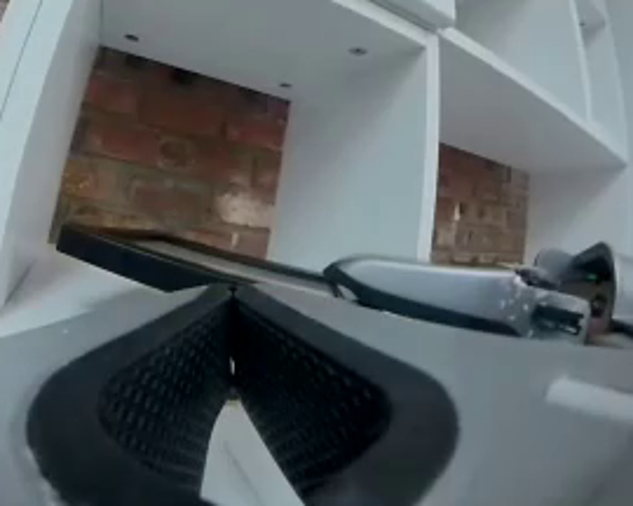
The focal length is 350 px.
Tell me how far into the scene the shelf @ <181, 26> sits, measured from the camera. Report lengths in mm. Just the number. 244
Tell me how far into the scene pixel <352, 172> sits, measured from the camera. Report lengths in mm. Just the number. 330
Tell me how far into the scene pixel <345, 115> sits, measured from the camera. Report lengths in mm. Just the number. 339
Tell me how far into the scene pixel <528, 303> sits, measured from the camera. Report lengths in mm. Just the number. 152
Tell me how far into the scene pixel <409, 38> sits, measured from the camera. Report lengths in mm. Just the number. 243
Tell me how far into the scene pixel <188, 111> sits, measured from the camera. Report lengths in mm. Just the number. 434
